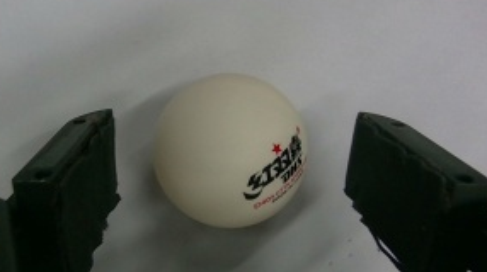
Q: Tell me how wide the white table tennis ball seen at (x=230, y=148) is. Give it in cm. A rough figure will do. Answer in a sentence.
A: The span of the white table tennis ball seen at (x=230, y=148) from edge to edge is 3 cm.
